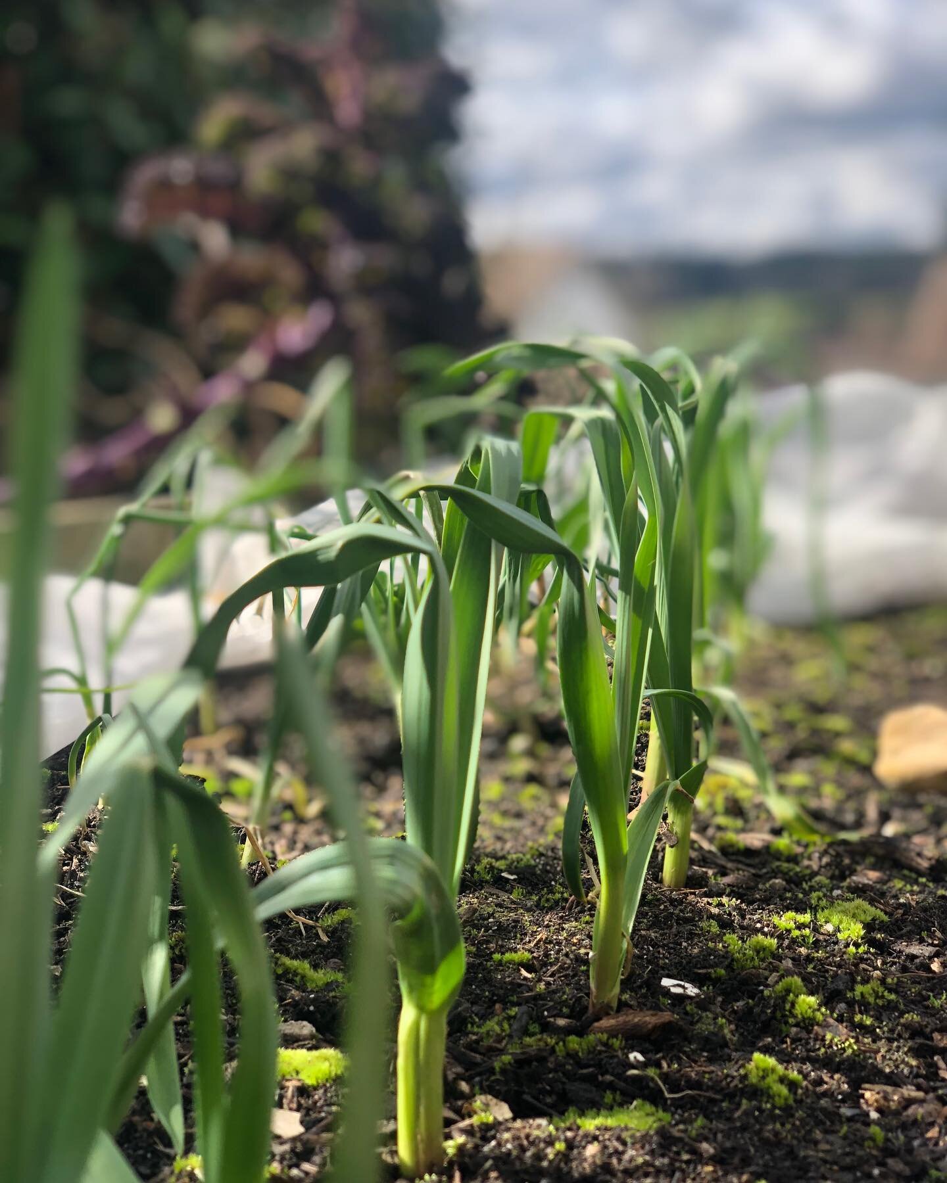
Prompt: How long is the pale green stem seen at x=421, y=1090, measured along its longest visible side, in centimetres?
Response: 5.5 centimetres

Prompt: Please estimate how far the moss clump seen at x=618, y=1118 lies from the pale green stem seen at x=421, y=1090. Report lengths in centimetres.
Response: 7.6 centimetres

Prompt: Quick check: the pale green stem seen at x=421, y=1090 wider than 4 centimetres? Reply YES or NO.
Response: NO

